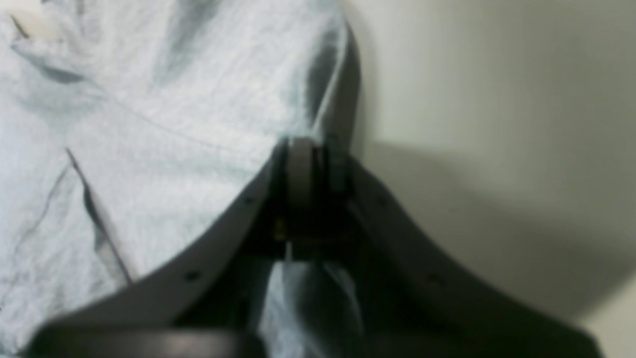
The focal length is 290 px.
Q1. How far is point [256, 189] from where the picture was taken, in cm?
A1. 8.9

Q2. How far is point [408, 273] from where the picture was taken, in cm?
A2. 5.9

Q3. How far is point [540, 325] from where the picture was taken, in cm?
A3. 4.9

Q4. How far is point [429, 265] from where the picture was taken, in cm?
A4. 6.2

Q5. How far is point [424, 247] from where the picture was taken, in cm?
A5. 6.7

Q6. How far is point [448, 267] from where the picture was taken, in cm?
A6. 6.1

